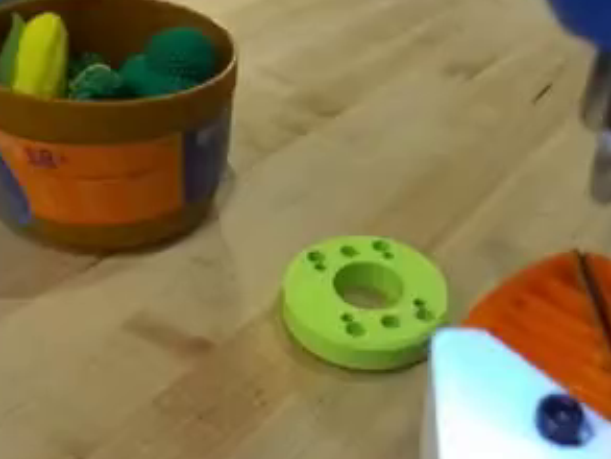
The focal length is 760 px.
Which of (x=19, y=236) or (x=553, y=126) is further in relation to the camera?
(x=553, y=126)

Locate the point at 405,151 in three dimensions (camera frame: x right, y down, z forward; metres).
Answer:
(0.071, -0.055, 0.533)

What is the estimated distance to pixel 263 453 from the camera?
0.333 metres

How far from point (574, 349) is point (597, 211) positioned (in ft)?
1.369

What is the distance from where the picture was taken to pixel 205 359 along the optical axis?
37.2 cm

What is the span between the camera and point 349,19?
0.708m

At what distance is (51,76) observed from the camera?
16.61 inches

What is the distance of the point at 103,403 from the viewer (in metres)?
0.348

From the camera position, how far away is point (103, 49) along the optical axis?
1.546ft

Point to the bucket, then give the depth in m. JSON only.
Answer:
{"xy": [101, 165], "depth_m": 0.384}

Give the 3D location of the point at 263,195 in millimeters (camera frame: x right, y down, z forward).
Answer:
(-25, -21, 478)

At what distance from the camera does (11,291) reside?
39.9 centimetres

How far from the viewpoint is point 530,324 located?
0.111m

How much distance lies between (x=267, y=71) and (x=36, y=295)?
28.2 cm

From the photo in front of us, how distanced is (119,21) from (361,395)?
0.264 metres

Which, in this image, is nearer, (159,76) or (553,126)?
(159,76)

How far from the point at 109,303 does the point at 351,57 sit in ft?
1.103

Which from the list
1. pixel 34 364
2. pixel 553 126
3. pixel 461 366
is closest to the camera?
pixel 461 366

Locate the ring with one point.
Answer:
(365, 299)
